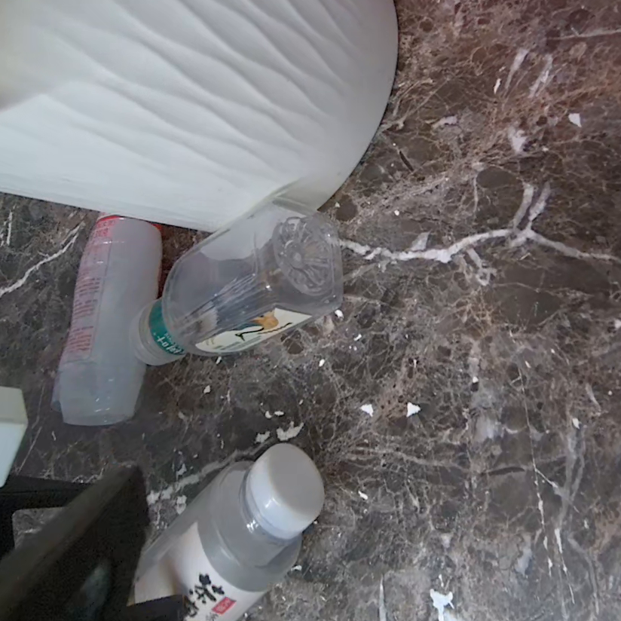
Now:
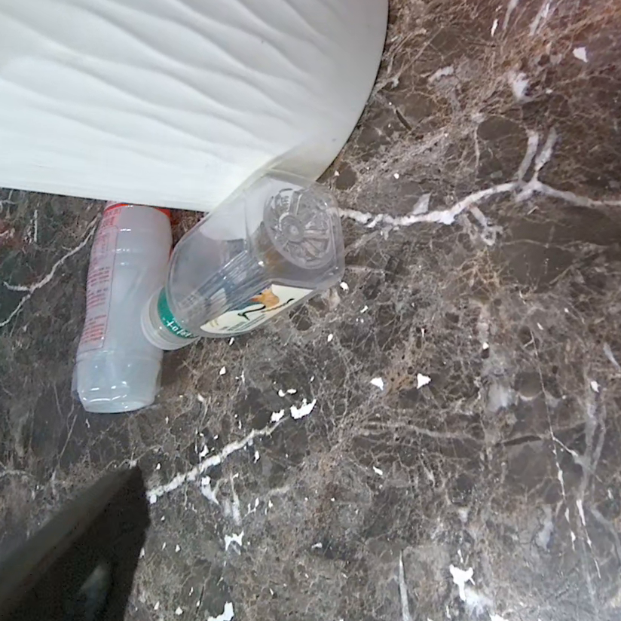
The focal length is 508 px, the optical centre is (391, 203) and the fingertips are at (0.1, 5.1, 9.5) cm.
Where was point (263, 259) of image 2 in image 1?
[270, 283]
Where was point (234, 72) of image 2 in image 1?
[260, 107]
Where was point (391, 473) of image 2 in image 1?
[376, 498]
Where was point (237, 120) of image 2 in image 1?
[255, 149]
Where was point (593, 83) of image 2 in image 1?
[585, 146]
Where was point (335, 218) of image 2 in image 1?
[335, 248]
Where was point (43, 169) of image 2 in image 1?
[66, 182]
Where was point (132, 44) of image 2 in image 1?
[174, 75]
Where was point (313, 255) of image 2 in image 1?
[314, 282]
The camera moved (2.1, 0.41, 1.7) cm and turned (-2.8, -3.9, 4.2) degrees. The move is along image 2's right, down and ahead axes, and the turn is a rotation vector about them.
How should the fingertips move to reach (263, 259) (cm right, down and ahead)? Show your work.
Same point in image 1: (270, 283)
Lens distortion: small
Without the rotation = (270, 283) rotated by (2.8, 3.9, -4.2) degrees = (312, 264)
Shift in x = 312 - 263 = 49 px
Pixels from centre = 312 - 391 = -79 px
Depth = (focal length * move right - pixels from centre * move ahead) / shift = (508 * 2.1 - (-79) * 1.7) / 49 = (1066.8 - (-134.3)) / 49 = 1201.1 / 49 = 24.5 cm
Right of the camera: about -6.2 cm
Down from the camera: about 2.5 cm
Offset = (right, down, depth) - fingertips = (-6.2, 2.5, 24.5) - (0.1, 5.1, 9.5) = (-6.3, -2.6, 15.0) cm
Between the fingers? no
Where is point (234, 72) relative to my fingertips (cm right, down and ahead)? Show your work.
Same point in image 1: (260, 107)
Lens distortion: small
Without the rotation = (260, 107) rotated by (2.8, 3.9, -4.2) degrees = (288, 91)
Shift in x = 288 - 234 = 54 px
Pixels from centre = 288 - 391 = -103 px
Depth = (focal length * move right - pixels from centre * move ahead) / shift = (508 * 2.1 - (-103) * 1.7) / 54 = (1066.8 - (-175.1)) / 54 = 1241.9 / 54 = 23.0 cm
Right of the camera: about -7.1 cm
Down from the camera: about -5.5 cm
Offset = (right, down, depth) - fingertips = (-7.1, -5.5, 23.0) - (0.1, 5.1, 9.5) = (-7.2, -10.6, 13.5) cm
Between the fingers? no
